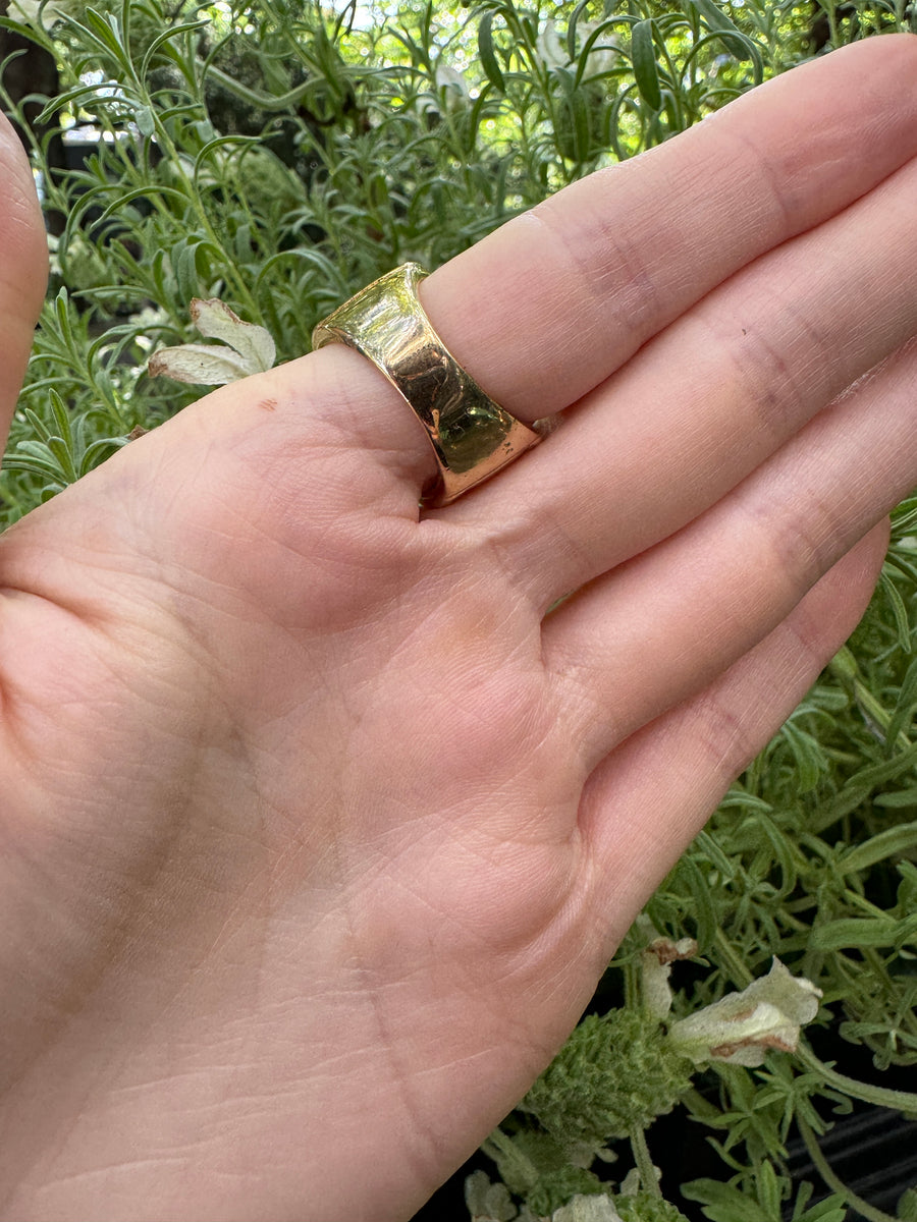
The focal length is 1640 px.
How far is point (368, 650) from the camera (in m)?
0.195
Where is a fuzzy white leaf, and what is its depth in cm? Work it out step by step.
Position in the image: (750, 1020)
Endpoints: (680, 1049), (820, 990)
Size in the image = √((820 − 680)² + (1049 − 990)²) = 152 px
Physical size ≈ 2.0 cm
Depth = focal length × physical size / size in the image = 1640 × 2.0 / 152 = 21.6 cm
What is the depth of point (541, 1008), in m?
0.199
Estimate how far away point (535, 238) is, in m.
0.196
